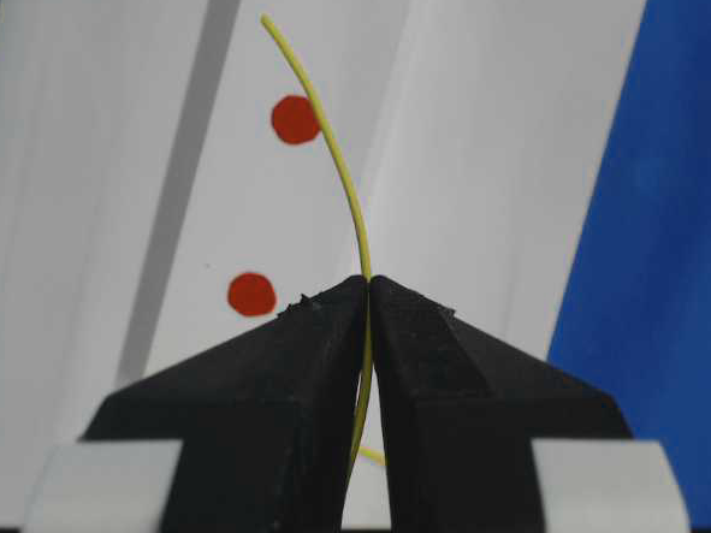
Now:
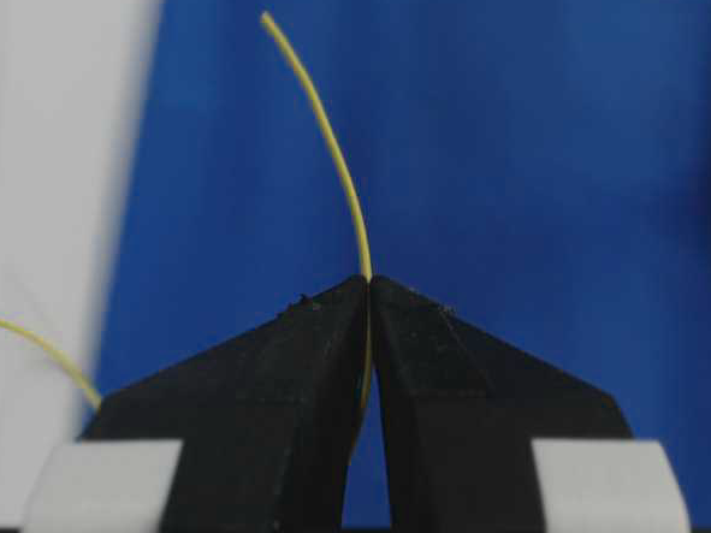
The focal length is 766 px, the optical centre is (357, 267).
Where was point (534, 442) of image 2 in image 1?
on the gripper
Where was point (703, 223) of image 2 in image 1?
out of view
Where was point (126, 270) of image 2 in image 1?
[556, 358]
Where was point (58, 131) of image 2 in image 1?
[517, 205]
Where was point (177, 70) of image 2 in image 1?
[645, 145]
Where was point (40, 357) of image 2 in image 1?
hidden
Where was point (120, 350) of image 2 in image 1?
hidden
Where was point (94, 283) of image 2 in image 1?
hidden
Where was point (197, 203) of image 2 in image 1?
[637, 298]
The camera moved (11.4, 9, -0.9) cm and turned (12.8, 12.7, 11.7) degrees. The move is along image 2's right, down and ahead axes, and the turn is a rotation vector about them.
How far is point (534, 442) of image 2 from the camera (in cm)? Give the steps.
Match in image 1: it moves with the camera, so can't triangulate
Estimated depth: about 7.1 cm
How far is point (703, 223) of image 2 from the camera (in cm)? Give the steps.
Match in image 1: out of view, so can't triangulate
Estimated depth: about 38.3 cm
